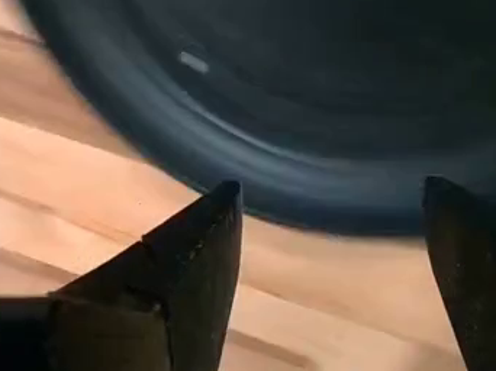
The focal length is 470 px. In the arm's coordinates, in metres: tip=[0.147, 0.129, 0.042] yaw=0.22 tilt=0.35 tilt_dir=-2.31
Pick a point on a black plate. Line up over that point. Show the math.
Black plate: at (396, 18)
Where the gripper would land: (365, 104)
Gap right in the picture ≈ 0.006 m
Gap up in the picture ≈ 0.026 m
Picture right, in the arm's axes = (cos(yaw), sin(yaw)) = (cos(0.22), sin(0.22)) = (0.976, 0.218)
Picture up, in the arm's axes = (-sin(yaw), cos(yaw)) = (-0.218, 0.976)
Move = gap right × picture right + gap up × picture up = 0.006 × (0.976, 0.218) + 0.026 × (-0.218, 0.976) = (0.000, 0.027) m
New position = tip + move = (0.147, 0.129) + (0.000, 0.027) = (0.147, 0.156) m
Length of the move = √(0.000² + 0.027²) = 0.027 m
Lined up before the move (within 0.02 m)? 0.027 ≥ 0.02, so no
